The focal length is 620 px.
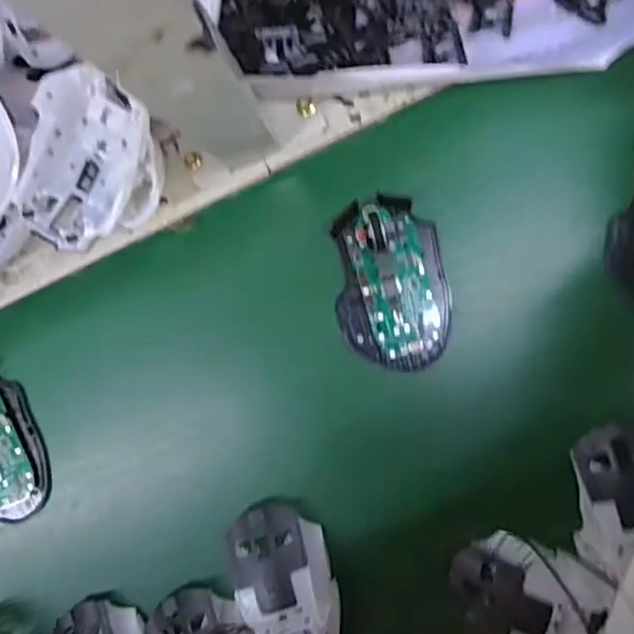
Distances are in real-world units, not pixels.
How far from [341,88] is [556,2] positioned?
0.142 metres

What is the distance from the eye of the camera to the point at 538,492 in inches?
17.45

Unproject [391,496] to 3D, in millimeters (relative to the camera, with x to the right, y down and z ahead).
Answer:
(59, 142, 491)

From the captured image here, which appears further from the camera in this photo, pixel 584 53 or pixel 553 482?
pixel 553 482

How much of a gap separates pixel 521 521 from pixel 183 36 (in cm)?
38.8

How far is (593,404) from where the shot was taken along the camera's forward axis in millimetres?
429

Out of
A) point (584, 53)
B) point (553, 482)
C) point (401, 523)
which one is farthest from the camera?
point (401, 523)

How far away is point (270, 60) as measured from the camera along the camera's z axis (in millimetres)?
390

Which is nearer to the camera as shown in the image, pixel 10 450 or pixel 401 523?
pixel 10 450

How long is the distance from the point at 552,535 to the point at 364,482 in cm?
14.3

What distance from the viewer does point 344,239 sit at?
1.351 feet

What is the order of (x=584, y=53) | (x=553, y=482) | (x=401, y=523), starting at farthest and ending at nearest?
(x=401, y=523) > (x=553, y=482) > (x=584, y=53)

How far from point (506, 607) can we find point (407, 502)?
0.105 m

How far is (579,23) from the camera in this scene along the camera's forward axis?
391 mm

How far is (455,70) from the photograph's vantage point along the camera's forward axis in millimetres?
403

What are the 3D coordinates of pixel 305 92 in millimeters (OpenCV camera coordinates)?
(-7, -146, 403)

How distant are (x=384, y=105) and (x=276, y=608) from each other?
0.340 meters

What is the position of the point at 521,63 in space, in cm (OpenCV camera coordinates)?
(13.0, -16.1, 39.9)

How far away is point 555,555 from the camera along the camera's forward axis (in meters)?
0.423

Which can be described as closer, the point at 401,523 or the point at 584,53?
the point at 584,53

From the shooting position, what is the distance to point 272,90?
1.304 feet

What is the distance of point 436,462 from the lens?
484mm

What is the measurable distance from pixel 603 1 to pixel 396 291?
22.0cm
